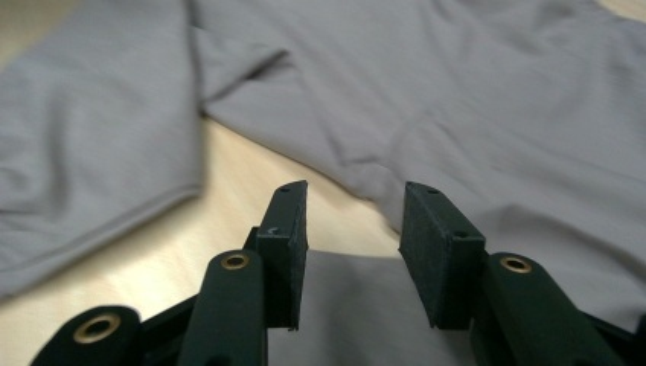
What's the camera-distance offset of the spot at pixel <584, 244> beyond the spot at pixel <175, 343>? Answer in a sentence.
The depth of the spot at pixel <584, 244> exceeds that of the spot at pixel <175, 343> by 8.9 centimeters.

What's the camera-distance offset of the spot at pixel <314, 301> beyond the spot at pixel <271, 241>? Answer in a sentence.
The depth of the spot at pixel <314, 301> exceeds that of the spot at pixel <271, 241> by 5.3 centimeters.

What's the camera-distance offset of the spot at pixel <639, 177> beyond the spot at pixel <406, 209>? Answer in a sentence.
The depth of the spot at pixel <639, 177> exceeds that of the spot at pixel <406, 209> by 7.7 centimeters.

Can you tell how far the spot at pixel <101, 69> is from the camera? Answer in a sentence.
The spot at pixel <101, 69> has a depth from the camera of 21.8 centimeters.

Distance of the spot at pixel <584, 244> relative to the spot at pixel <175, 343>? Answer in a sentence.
The spot at pixel <175, 343> and the spot at pixel <584, 244> sit about 17.7 centimeters from each other.

